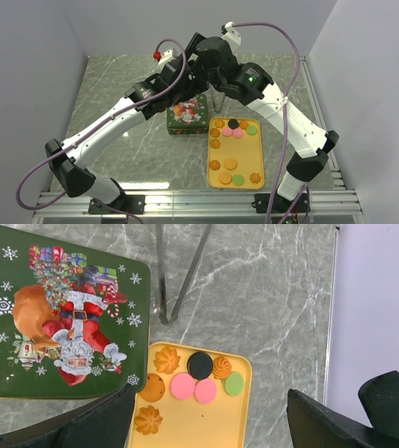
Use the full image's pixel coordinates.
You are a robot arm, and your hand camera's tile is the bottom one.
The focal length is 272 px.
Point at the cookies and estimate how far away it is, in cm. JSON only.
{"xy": [183, 385], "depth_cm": 44.4}
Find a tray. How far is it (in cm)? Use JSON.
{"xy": [208, 432], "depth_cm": 48.3}
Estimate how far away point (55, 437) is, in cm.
8.0
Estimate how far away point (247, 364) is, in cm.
52.1
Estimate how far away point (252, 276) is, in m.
0.536
